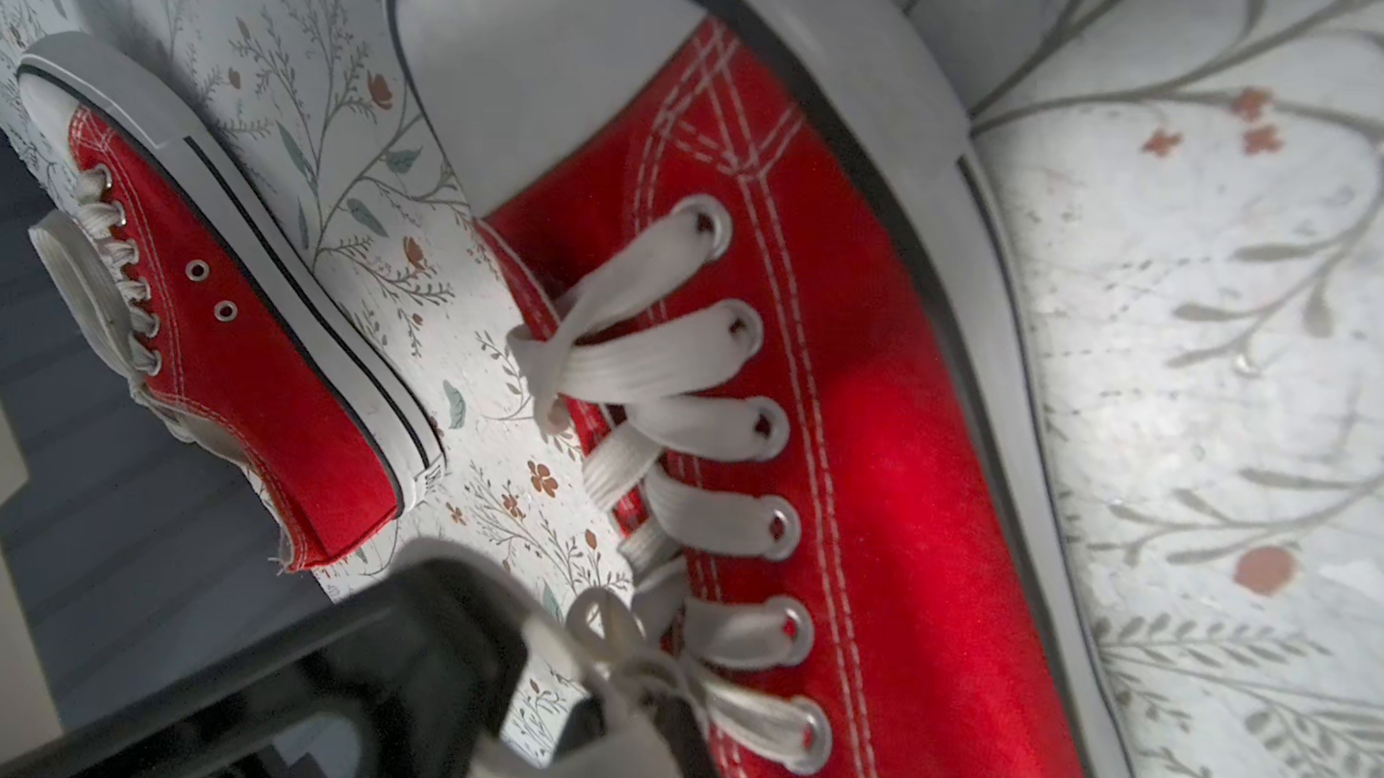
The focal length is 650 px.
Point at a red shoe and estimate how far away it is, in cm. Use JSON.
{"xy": [202, 311], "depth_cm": 26.2}
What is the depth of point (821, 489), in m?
0.105
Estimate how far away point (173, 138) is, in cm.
27.0
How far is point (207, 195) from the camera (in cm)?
27.3
